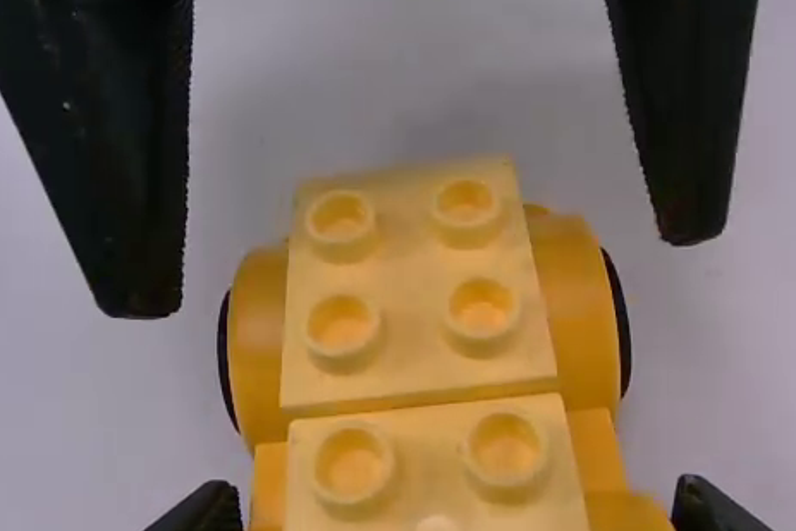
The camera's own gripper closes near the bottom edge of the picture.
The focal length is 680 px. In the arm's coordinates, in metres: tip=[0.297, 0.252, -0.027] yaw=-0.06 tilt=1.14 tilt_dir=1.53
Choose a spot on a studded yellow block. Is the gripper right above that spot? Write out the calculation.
Studded yellow block: at (415, 298)
Spot straight below the gripper: (454, 517)
Offset right in the picture ≈ -0.004 m
Offset up in the picture ≈ 0.018 m
Picture right, in the arm's axes = (cos(yaw), sin(yaw)) = (cos(-0.06), sin(-0.06)) = (0.998, -0.060)
Picture up, in the arm's axes = (-sin(yaw), cos(yaw)) = (0.060, 0.998)
Move = offset right × picture right + offset up × picture up = -0.004 × (0.998, -0.060) + 0.018 × (0.060, 0.998) = (-0.003, 0.018) m
New position = tip + move = (0.297, 0.252) + (-0.003, 0.018) = (0.294, 0.270) m
Distance to move = √((-0.003)² + 0.018²) = 0.018 m
Lined up (within 0.02 m)? 0.018 < 0.02, so yes
